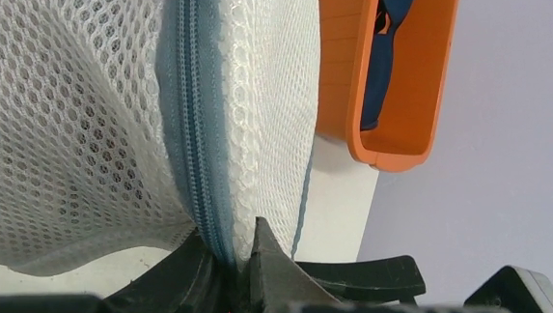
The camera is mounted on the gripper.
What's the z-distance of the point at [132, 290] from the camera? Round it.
3 in
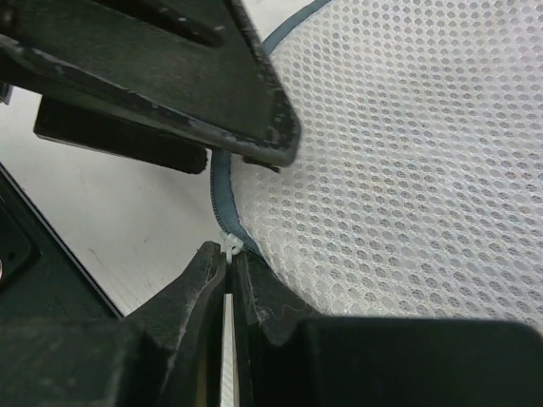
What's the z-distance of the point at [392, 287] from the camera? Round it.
5 in
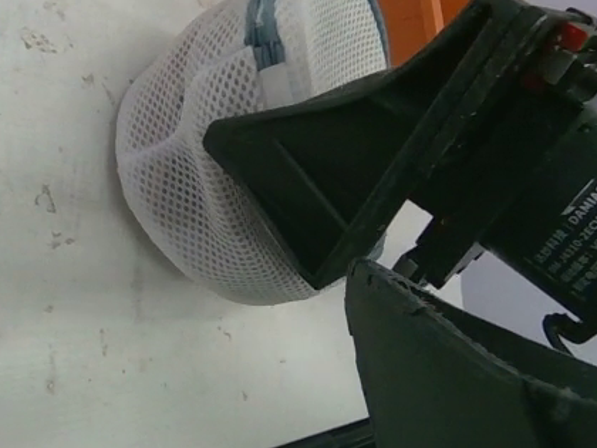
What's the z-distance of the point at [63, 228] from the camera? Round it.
11 in
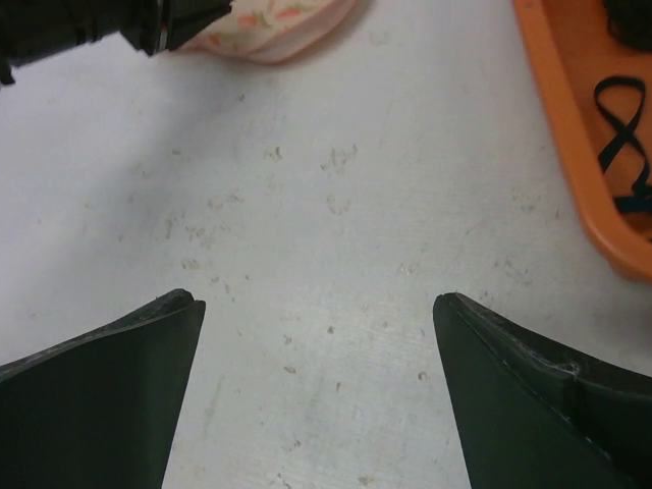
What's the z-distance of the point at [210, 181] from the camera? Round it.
18 in
